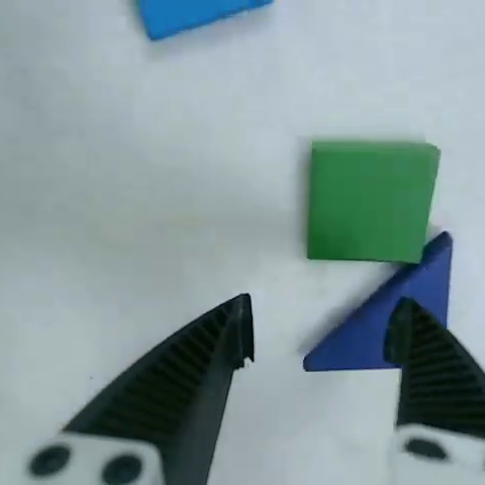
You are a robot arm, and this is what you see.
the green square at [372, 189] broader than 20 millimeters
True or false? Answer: true
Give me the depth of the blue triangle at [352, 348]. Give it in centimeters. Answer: 15.5
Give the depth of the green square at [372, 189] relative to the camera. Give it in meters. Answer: 0.131
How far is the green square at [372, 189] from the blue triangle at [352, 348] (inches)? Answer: 2.2
